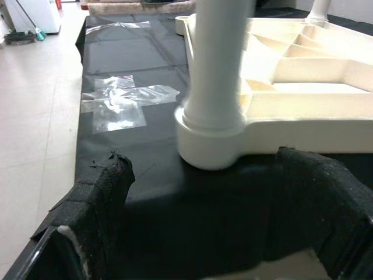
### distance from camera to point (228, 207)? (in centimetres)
Approximately 18.9 centimetres.

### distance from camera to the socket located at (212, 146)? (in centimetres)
Approximately 18.2 centimetres.

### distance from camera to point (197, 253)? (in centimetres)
Approximately 20.0 centimetres.

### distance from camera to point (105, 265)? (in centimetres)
Approximately 7.6 centimetres.

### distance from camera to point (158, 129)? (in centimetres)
Approximately 24.9 centimetres.

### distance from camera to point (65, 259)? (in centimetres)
Approximately 6.0 centimetres.

